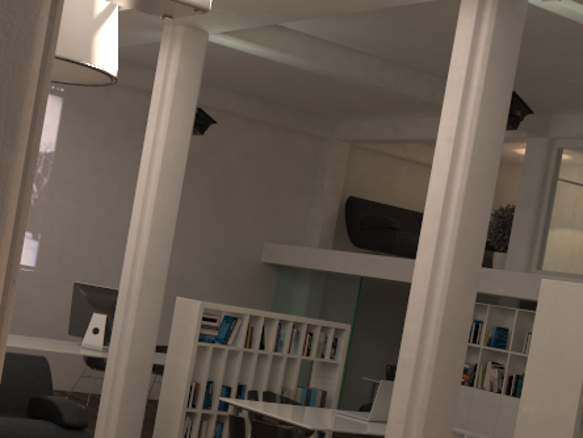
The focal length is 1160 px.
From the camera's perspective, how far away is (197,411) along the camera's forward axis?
1378 cm

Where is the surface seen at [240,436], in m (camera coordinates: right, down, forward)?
(-0.46, 1.98, 10.55)

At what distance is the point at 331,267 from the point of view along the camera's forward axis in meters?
19.2

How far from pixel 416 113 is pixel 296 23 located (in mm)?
5441

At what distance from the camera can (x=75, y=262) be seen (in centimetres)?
1845

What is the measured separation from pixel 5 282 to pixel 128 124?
55.5 feet

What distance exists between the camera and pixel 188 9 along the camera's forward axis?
8109mm

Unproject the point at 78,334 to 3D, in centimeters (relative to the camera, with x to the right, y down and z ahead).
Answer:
(-298, 161, 1602)

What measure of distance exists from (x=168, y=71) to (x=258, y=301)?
7.91 m

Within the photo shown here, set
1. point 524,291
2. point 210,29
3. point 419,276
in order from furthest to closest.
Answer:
1. point 524,291
2. point 210,29
3. point 419,276

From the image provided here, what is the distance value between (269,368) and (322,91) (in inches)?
218

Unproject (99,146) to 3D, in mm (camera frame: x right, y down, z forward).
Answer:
(-3089, -1165, 18616)

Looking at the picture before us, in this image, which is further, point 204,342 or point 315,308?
point 315,308

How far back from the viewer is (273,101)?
2010cm

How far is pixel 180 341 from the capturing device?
13.9 m

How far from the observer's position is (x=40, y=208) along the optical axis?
18027 mm

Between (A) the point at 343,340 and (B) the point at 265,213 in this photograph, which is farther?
(B) the point at 265,213

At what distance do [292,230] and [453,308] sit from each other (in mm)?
11552

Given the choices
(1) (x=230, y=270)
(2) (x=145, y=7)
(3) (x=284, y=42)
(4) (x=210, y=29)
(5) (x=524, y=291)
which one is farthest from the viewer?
(1) (x=230, y=270)

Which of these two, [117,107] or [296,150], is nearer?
[117,107]

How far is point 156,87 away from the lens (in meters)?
13.6

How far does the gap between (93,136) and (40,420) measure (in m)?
8.41

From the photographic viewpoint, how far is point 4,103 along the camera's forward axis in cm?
211
